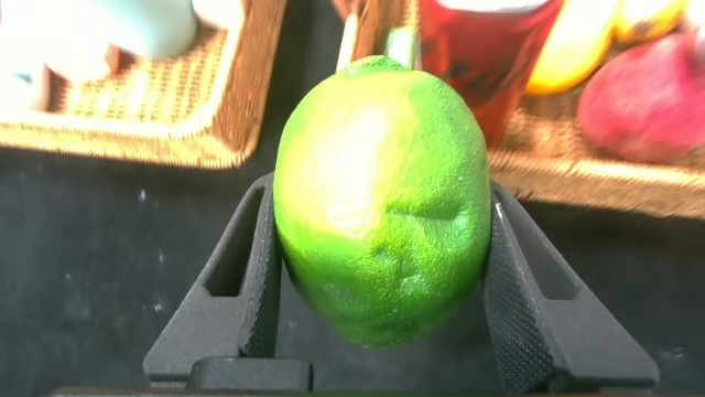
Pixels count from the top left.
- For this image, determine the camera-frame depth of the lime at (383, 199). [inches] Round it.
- approximately 3 inches
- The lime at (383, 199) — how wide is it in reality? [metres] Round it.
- approximately 0.06 metres
